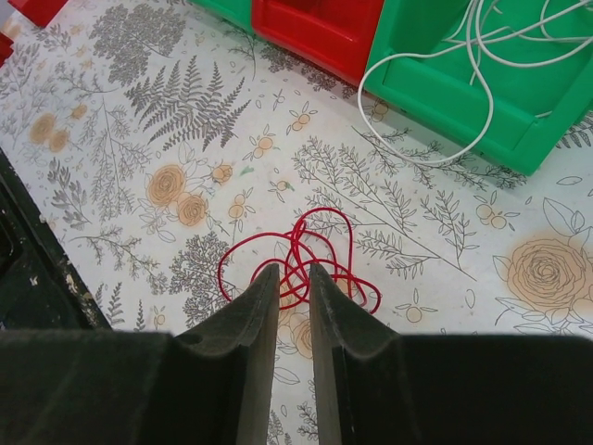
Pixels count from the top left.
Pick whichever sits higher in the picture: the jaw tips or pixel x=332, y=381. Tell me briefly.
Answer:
In the picture, the jaw tips appear higher than pixel x=332, y=381.
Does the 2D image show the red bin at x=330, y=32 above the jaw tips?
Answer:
Yes.
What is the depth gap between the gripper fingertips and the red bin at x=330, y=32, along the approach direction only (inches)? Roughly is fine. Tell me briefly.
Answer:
Close to 7 in.
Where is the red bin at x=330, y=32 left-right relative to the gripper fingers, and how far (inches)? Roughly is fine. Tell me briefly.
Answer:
Best guess: 1 in right.
